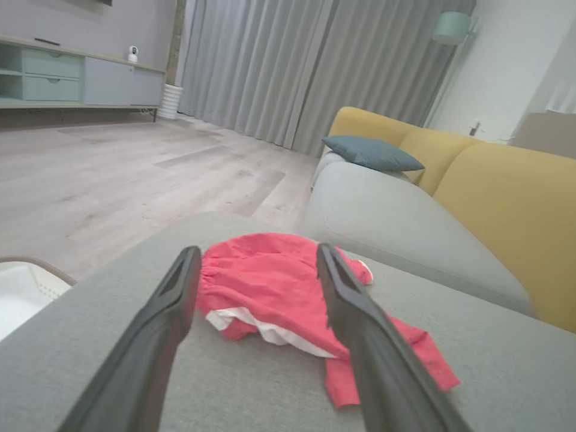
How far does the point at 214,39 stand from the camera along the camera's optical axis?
3606mm

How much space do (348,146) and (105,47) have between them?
2.257 meters

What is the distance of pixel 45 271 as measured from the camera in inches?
21.24

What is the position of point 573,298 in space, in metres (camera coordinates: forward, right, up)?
(0.684, 0.639, -0.185)

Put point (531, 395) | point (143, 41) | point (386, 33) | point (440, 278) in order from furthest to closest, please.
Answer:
1. point (386, 33)
2. point (143, 41)
3. point (440, 278)
4. point (531, 395)

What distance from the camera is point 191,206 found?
4.545 feet

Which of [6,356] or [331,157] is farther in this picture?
[331,157]

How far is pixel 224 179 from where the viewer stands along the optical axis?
1925mm

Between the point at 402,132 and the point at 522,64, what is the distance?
0.995 m

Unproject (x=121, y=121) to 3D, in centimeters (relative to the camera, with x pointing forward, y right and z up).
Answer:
(259.7, -154.0, 88.3)

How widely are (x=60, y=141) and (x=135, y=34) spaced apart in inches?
64.52

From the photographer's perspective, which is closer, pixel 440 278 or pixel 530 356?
pixel 530 356

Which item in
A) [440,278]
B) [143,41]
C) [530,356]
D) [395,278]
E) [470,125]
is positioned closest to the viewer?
[530,356]

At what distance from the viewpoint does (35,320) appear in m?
0.233

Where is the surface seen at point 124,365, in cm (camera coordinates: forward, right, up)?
(5.7, -3.5, -3.2)

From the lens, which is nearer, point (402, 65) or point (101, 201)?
point (101, 201)

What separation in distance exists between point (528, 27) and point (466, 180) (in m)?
1.415

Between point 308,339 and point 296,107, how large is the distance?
147.82 inches

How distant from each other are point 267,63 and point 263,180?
2.156m

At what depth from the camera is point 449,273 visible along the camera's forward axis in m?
0.707

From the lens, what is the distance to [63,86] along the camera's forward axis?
1783 mm

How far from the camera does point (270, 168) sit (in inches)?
101.57

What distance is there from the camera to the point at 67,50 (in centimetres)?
171.0
